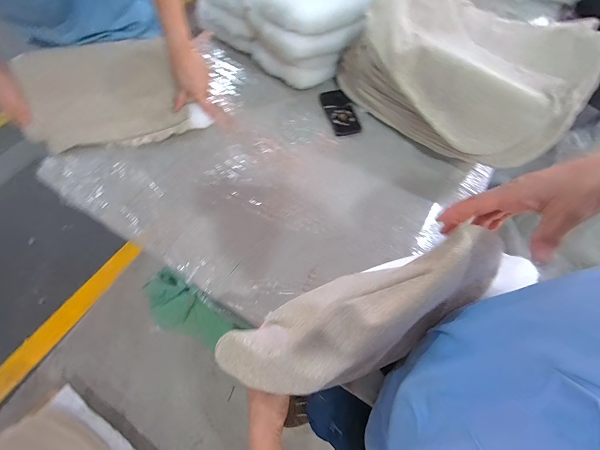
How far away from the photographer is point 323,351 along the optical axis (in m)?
0.349

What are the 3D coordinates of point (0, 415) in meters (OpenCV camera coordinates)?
(-1.108, 0.704, 1.082)

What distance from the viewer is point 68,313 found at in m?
1.433

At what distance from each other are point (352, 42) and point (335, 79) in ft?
0.425

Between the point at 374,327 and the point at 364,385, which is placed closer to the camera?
the point at 374,327

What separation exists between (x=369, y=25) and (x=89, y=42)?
67.3 cm

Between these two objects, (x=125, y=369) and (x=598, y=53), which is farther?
(x=125, y=369)

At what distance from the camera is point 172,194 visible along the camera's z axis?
27.65 inches

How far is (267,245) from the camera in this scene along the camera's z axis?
26.03 inches

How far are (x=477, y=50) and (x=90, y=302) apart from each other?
186.9 cm

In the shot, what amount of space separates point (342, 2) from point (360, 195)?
2.416ft

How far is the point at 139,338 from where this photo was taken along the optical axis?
127.9 cm

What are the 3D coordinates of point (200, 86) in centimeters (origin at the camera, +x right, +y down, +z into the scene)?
(-24.9, -34.8, 73.3)

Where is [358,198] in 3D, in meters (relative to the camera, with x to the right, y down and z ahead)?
(0.147, -0.067, 0.731)

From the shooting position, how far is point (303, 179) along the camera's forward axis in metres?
0.740

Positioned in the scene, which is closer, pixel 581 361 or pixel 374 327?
pixel 581 361

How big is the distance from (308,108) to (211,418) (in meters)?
1.244

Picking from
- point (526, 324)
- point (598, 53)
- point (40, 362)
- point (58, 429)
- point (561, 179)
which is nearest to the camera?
point (526, 324)

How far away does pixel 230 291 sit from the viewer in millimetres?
617

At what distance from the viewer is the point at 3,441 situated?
2.693ft

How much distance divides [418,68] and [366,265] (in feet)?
1.485

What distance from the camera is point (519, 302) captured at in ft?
0.903

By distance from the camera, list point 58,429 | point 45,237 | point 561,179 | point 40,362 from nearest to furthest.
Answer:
point 561,179 < point 58,429 < point 40,362 < point 45,237
